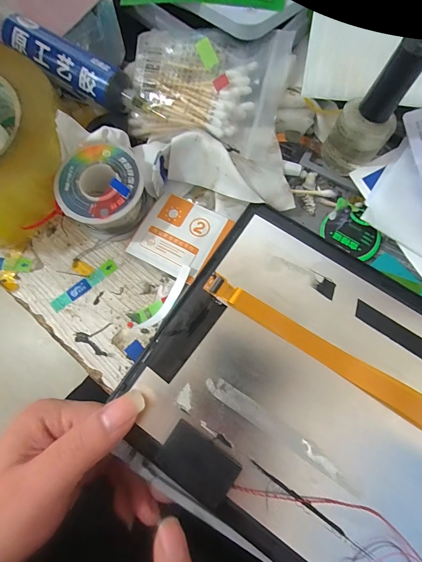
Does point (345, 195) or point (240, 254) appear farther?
point (345, 195)

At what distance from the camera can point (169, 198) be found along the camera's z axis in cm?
21.4

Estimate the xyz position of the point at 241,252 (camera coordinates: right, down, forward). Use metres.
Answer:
(0.019, -0.017, 0.190)

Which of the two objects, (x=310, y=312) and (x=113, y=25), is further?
(x=113, y=25)

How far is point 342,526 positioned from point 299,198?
0.187m

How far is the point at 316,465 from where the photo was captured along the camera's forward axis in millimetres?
161

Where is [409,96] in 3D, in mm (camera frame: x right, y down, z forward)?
(119, -111, 189)

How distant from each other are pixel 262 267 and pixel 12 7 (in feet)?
0.802

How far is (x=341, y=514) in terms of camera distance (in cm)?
15.6

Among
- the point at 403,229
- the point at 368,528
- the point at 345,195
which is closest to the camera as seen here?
the point at 368,528

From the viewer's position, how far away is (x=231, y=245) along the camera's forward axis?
0.191 meters

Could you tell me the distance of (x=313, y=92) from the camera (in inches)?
7.70

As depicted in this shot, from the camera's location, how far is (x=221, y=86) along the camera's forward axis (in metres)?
0.189

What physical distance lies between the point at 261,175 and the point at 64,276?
0.145 meters

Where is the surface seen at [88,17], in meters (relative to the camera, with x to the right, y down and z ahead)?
(-0.085, -0.184, 0.220)

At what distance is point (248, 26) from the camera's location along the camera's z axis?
0.180 meters

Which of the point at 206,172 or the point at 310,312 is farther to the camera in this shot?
the point at 206,172

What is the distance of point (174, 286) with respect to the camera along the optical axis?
0.197 m

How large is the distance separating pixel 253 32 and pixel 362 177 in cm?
10.9

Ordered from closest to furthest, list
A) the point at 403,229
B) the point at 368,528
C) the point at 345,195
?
the point at 368,528 → the point at 403,229 → the point at 345,195

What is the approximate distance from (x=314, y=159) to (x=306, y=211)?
4.2 cm

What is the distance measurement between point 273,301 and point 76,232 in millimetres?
140

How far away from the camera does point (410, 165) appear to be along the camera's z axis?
0.632ft
